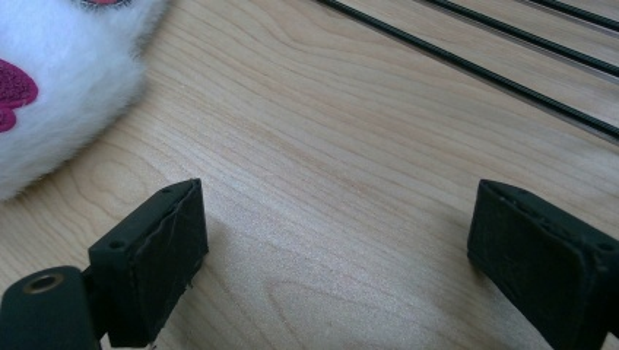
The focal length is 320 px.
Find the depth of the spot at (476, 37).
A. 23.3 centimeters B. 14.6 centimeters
B

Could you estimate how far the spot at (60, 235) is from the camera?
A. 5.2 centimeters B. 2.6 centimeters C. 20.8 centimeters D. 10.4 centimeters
D

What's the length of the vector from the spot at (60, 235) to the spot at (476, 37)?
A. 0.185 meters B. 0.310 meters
A

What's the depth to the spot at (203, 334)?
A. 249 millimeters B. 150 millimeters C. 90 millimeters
C

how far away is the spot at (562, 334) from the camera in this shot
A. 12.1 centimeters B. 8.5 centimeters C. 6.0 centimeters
C

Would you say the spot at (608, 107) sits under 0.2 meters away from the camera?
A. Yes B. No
A

